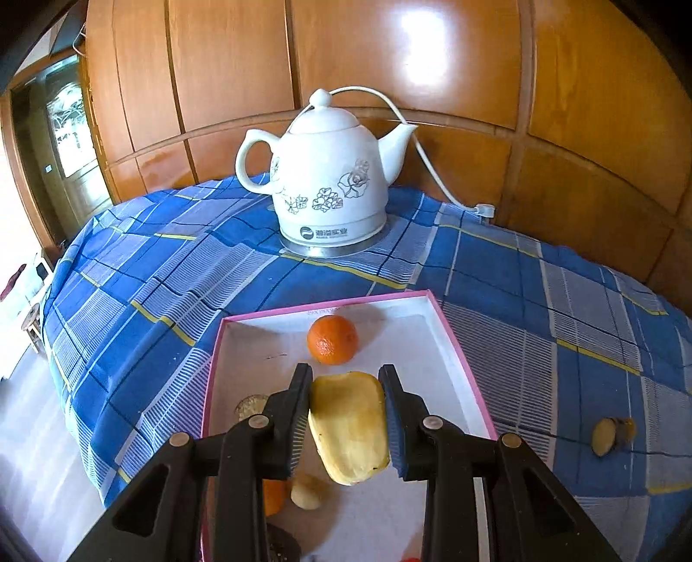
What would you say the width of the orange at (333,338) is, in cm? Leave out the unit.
3.9

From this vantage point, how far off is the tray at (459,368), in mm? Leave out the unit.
178

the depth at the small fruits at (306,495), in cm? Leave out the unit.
12.4

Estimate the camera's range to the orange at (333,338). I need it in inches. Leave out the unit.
7.6

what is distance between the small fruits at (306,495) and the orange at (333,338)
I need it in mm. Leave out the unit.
111

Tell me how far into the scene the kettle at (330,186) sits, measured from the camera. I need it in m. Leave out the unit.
0.262

